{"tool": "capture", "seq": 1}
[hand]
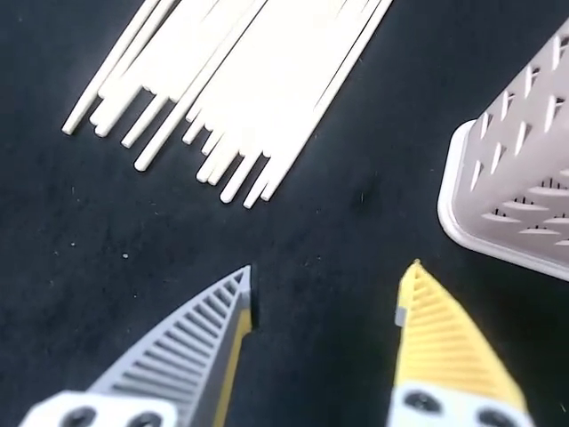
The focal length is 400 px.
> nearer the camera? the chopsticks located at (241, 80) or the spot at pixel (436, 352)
The spot at pixel (436, 352)
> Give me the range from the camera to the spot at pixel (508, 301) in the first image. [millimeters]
Roughly 187 millimeters
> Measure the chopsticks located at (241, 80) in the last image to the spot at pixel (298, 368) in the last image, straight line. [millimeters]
Roughly 144 millimeters
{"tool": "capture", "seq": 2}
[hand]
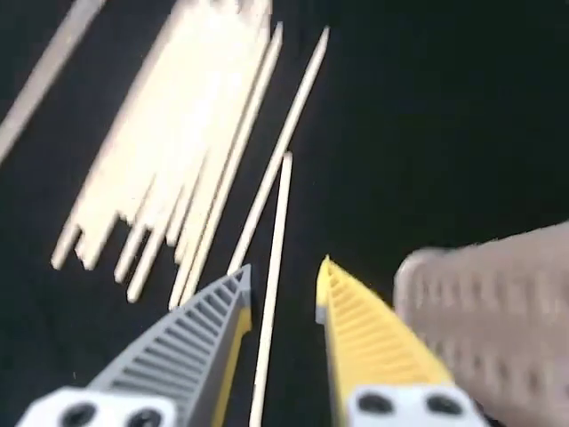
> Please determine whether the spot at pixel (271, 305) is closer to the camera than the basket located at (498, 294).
Nope
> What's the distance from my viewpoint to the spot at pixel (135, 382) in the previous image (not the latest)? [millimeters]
Roughly 82 millimeters
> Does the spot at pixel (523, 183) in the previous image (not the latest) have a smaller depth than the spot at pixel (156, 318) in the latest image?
Yep
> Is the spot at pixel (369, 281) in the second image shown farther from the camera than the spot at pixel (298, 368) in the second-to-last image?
Yep
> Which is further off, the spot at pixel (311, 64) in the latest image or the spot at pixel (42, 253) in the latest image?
The spot at pixel (311, 64) in the latest image
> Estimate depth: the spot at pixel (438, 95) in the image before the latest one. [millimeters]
Roughly 220 millimeters
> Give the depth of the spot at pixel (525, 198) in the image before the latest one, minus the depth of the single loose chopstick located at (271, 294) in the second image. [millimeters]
-84 millimeters
